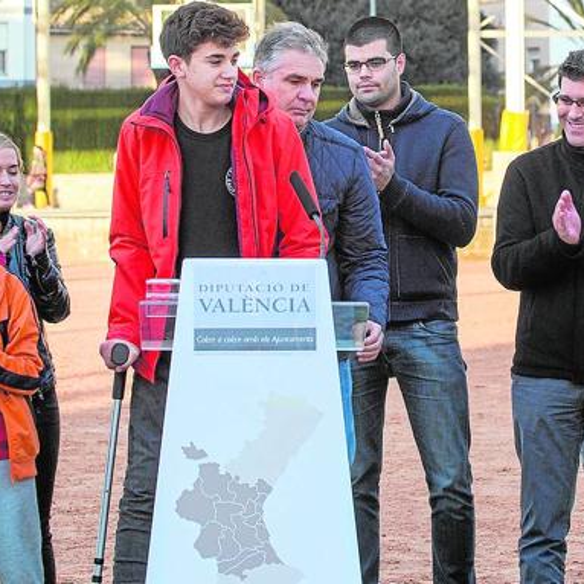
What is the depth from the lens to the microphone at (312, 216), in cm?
837.4
